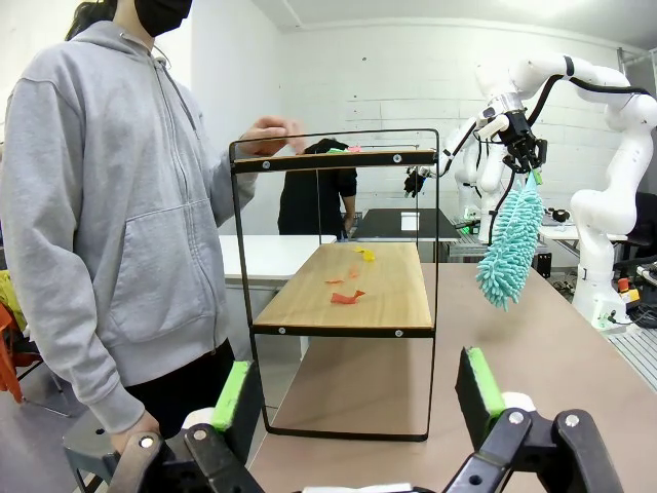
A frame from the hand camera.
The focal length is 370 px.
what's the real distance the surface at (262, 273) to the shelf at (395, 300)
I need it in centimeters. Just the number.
75.4

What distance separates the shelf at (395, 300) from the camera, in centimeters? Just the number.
45.1

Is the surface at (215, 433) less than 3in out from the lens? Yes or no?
no

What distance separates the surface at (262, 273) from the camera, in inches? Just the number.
45.2

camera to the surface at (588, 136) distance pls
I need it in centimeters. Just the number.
313.1

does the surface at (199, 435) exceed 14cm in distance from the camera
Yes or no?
no

